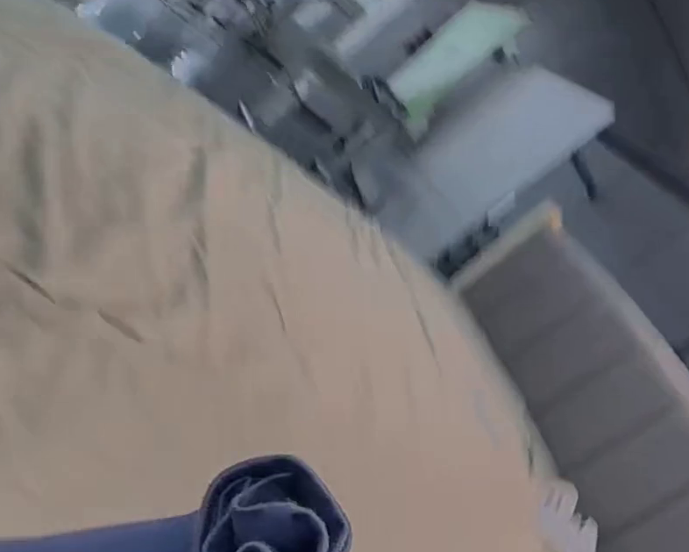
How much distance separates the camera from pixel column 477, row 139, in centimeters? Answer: It's about 353.8 centimeters away.
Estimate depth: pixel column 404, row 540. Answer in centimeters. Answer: The depth is 39.5 centimeters.
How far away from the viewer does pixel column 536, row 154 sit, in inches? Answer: 117.0 inches, roughly.
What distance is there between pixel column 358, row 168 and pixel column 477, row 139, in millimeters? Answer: 1410 millimeters or so.
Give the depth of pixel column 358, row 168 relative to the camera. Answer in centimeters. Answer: Somewhere near 468.4 centimeters.
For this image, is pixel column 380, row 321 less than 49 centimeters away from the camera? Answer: no
